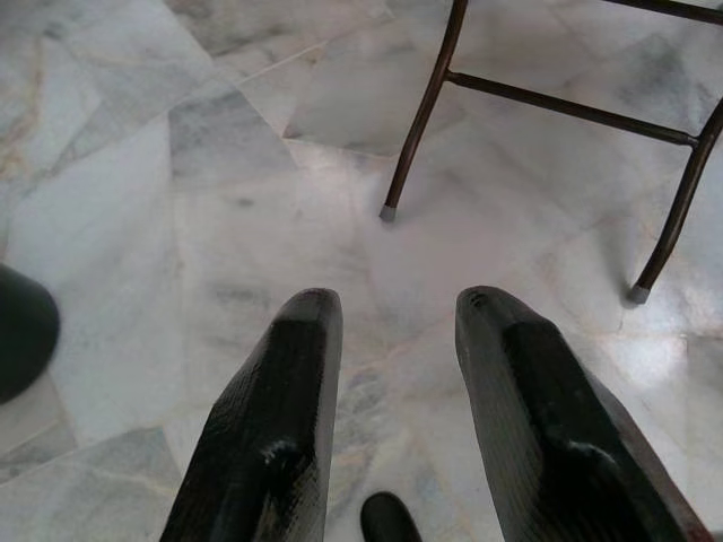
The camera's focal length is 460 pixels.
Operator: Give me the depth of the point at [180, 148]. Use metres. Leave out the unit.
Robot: 0.867
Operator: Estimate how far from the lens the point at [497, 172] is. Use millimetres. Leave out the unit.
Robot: 828
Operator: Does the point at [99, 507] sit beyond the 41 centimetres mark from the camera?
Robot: Yes
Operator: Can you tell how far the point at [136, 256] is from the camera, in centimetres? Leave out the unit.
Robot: 80.9
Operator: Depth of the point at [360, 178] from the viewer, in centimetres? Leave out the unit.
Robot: 82.5
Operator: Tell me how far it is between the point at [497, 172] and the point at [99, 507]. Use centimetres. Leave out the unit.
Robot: 83.2
